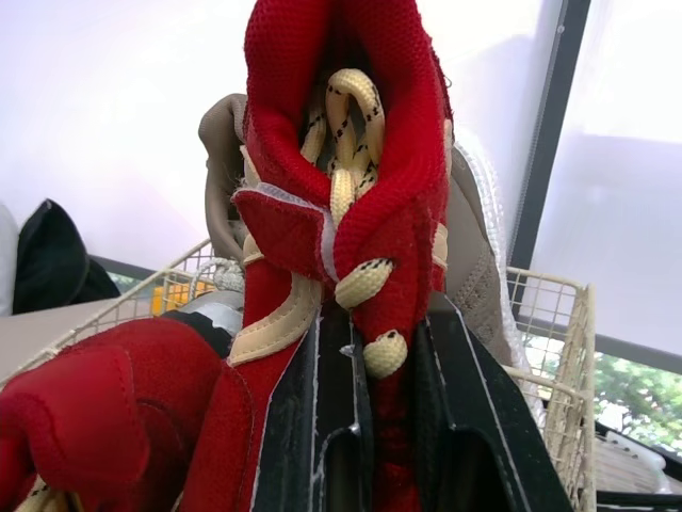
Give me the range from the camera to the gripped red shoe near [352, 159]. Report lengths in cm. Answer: 8.3 cm
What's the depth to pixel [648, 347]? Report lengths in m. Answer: 0.606 m
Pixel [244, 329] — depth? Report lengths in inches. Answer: 4.3 in
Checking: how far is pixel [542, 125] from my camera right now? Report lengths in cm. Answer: 61.1 cm
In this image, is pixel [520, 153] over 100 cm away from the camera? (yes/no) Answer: no
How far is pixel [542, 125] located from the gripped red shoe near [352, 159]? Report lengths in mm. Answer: 631 mm
